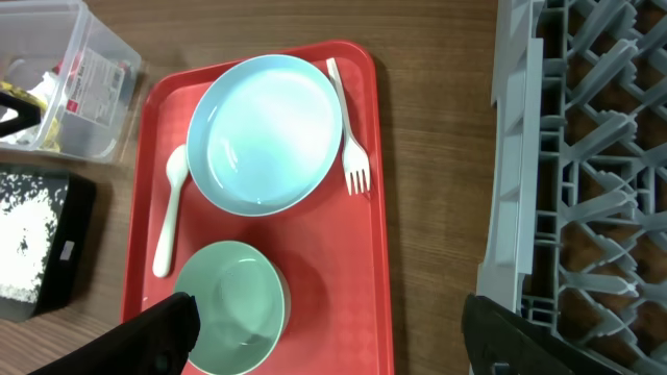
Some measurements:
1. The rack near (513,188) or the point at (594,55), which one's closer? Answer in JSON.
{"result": "rack near (513,188)"}
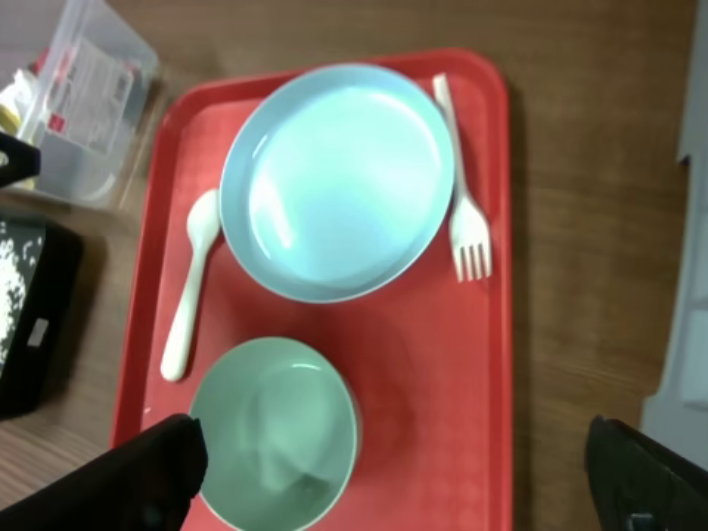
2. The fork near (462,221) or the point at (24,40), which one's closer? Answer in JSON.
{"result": "fork near (462,221)"}
